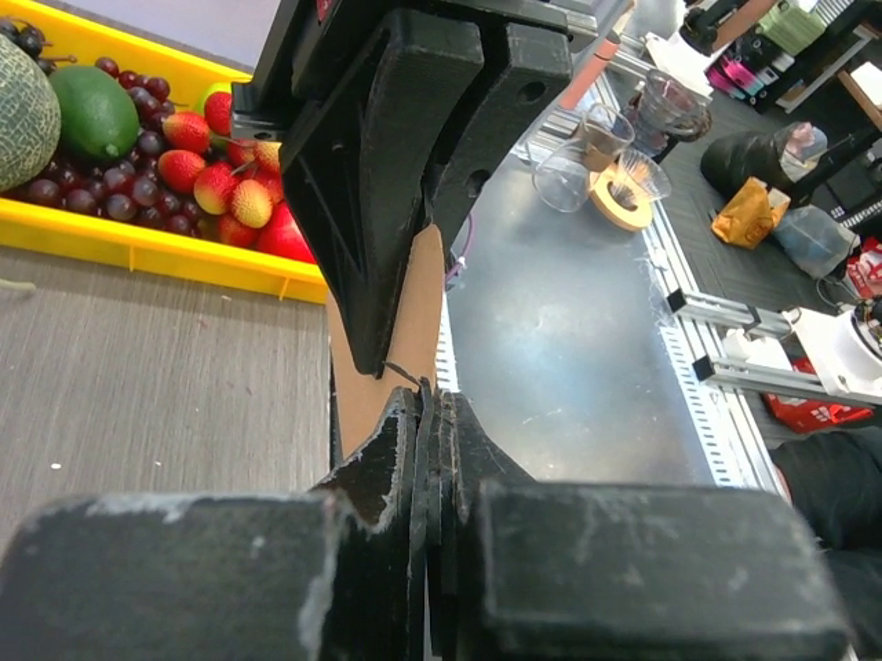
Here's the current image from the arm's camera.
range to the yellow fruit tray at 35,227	15.8 in
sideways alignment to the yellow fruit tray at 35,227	11.8 in to the left
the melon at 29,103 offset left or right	10.7 in to the left
